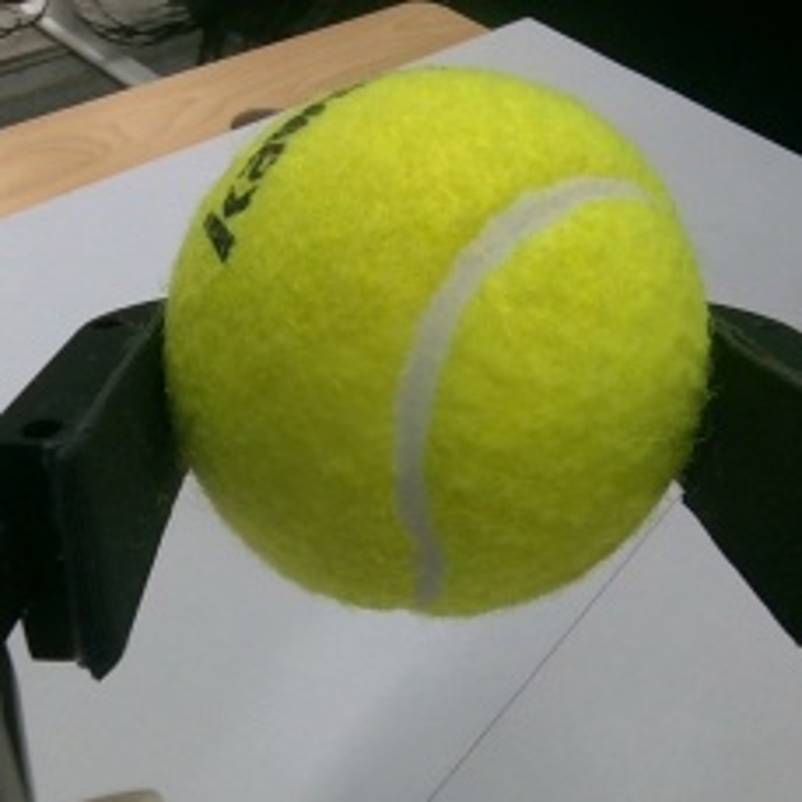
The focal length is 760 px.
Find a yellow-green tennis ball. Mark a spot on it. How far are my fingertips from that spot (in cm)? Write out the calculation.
Where the fingertips would meet: at (411, 387), depth ~ 10.8 cm
Yellow-green tennis ball: at (436, 313), depth ~ 7.7 cm
Ahead = object depth - fingertip depth = 7.7 - 10.8 = -3.1 cm
Right of the fingertips ~ 0.1 cm
Down from the fingertips ~ -0.6 cm
Straight-line distance = sqrt(ahead**2 + right**2 + down**2) = sqrt((-3.1)**2 + 0.1**2 + (-0.6)**2) = 3.2 cm
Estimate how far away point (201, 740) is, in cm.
21.5
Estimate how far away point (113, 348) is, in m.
0.094
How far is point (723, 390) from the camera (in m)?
0.097
